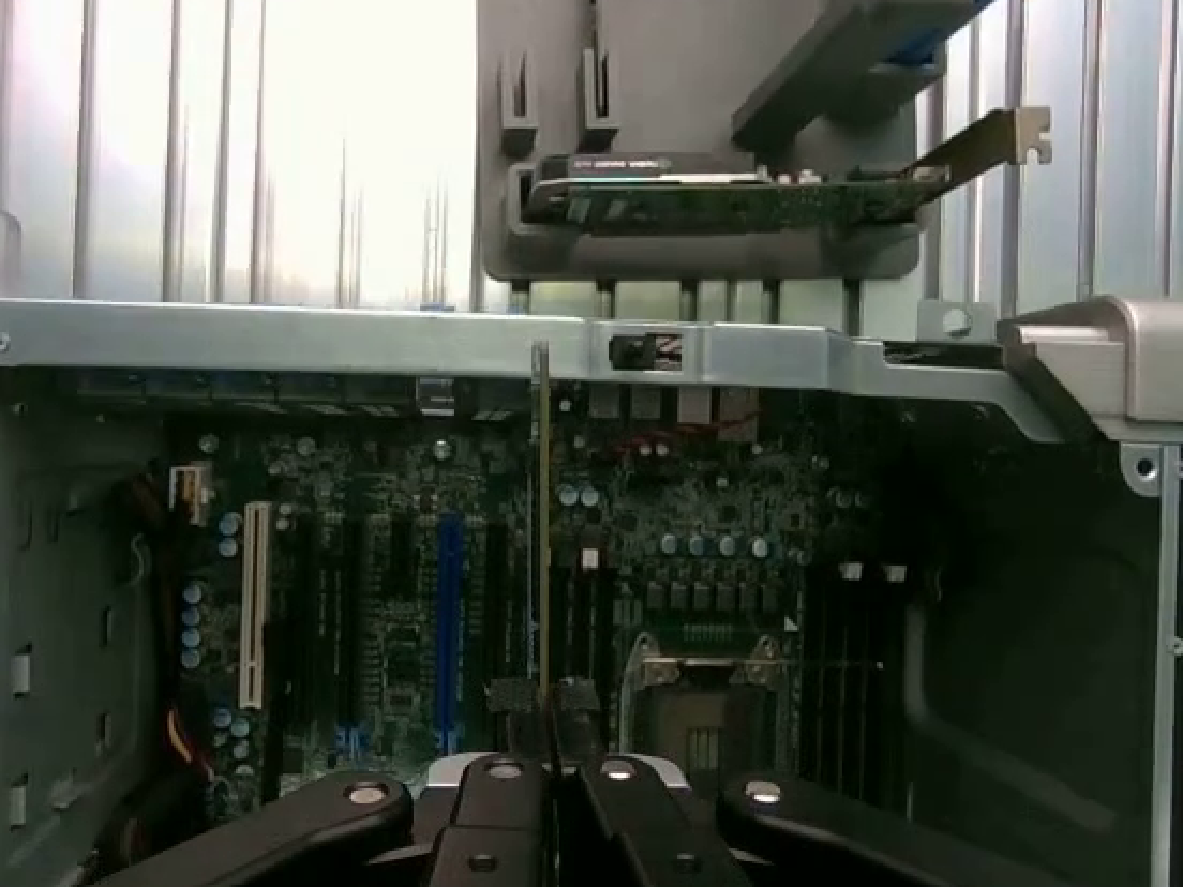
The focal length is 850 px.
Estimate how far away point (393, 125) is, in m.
0.388
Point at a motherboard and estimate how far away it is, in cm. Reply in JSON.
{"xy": [365, 594], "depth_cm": 36.7}
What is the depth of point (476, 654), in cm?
36.9
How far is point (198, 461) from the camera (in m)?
0.362
